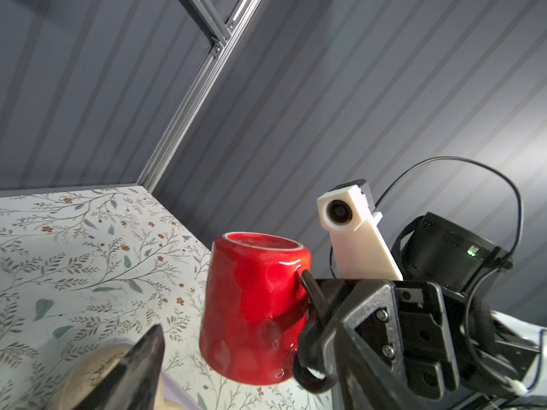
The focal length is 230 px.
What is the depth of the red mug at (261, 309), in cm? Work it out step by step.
True size ≈ 6.4 cm
Edges: (204, 302), (306, 315)
Apparent size = sqrt((306 - 204)^2 + (315 - 302)^2) = 103 px
Distance = focal length * true size / apparent size = 230 * 6.4 / 103 = 14.3 cm
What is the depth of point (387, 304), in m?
0.161
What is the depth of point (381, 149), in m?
0.552
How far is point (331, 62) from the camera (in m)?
0.559
